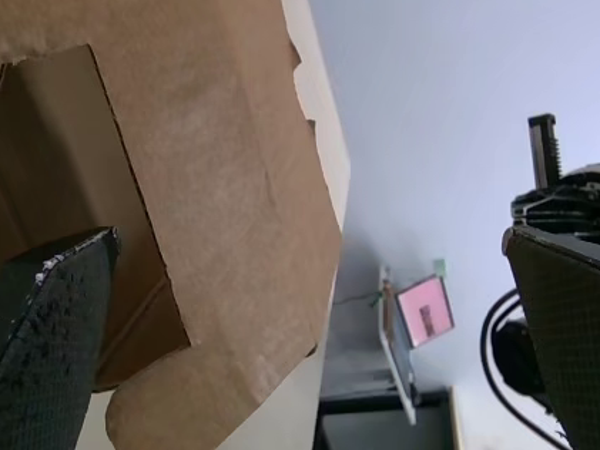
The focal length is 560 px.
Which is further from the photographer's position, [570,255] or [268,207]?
[268,207]

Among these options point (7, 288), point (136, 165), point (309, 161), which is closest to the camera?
point (7, 288)

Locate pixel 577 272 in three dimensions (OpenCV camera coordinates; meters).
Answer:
(0.038, 0.007, 0.080)

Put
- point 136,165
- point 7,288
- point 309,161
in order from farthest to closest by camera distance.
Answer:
point 309,161 > point 136,165 > point 7,288

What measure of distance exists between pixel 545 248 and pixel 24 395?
77 millimetres

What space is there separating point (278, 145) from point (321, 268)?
0.126 ft

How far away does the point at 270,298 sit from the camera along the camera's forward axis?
0.406ft

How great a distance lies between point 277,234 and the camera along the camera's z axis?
0.420 feet

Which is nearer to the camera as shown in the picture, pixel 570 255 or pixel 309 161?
pixel 570 255

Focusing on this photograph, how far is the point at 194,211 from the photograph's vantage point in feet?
0.340

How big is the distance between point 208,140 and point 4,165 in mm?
40

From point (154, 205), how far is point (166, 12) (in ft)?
0.117

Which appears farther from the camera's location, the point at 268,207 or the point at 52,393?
the point at 268,207

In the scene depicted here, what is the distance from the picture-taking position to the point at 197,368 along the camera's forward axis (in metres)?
0.105

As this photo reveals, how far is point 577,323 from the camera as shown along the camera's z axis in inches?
3.20

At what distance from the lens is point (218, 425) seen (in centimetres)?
11.0

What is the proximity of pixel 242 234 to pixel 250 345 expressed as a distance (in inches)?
0.90

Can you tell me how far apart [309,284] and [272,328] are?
0.023m

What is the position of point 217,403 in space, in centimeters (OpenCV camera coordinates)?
(-1.6, 3.5, 11.0)

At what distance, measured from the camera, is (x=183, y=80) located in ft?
0.335

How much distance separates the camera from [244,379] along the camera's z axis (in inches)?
4.51

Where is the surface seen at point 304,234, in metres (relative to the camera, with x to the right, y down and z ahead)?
(0.001, 0.002, 0.147)

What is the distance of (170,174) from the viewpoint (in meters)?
0.099
